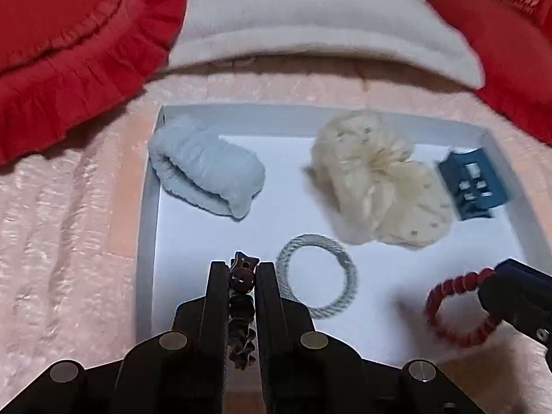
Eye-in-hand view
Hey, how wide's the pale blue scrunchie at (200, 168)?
5.1 cm
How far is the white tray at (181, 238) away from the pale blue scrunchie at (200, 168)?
5.1 cm
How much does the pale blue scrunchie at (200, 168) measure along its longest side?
7.9 cm
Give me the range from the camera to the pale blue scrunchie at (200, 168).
22.8 cm
